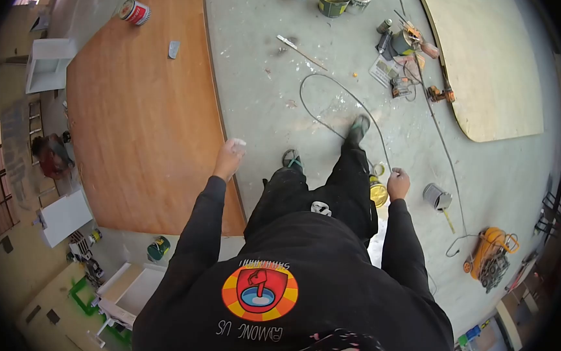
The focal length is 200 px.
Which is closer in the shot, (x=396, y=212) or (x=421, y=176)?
(x=396, y=212)

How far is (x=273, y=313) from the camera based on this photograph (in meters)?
0.180

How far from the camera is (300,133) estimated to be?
1240mm

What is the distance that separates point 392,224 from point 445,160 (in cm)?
116.8

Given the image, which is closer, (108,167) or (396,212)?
(396,212)

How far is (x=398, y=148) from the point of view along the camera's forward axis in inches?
46.17

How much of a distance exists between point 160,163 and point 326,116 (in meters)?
1.130

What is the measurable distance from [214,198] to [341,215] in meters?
0.345

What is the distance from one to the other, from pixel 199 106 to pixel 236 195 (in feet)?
1.875

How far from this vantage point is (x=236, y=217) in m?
1.237

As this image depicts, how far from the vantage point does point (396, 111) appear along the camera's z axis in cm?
111.1

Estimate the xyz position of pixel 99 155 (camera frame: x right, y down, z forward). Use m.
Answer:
(-1.517, -0.144, 1.161)

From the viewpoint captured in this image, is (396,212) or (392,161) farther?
(392,161)

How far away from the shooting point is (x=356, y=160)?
71.9 centimetres

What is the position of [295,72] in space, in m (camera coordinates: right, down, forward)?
(0.093, -0.621, 1.104)

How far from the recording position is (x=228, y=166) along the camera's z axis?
0.519 m

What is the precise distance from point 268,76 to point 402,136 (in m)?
0.965

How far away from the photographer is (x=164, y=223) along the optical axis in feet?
4.391

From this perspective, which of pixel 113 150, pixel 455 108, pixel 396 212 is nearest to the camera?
pixel 396 212

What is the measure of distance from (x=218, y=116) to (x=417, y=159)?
1338 mm

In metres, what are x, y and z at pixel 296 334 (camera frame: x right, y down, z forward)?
(0.017, 0.158, 0.151)

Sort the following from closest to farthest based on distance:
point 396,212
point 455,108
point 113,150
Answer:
1. point 396,212
2. point 455,108
3. point 113,150

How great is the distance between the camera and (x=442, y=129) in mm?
1075
